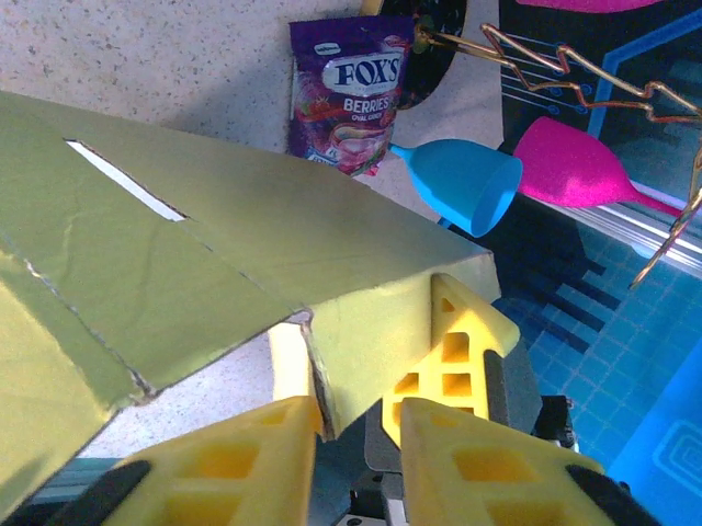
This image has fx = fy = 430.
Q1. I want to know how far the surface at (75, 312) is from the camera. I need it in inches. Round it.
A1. 3 in

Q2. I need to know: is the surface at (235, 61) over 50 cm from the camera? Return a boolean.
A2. False

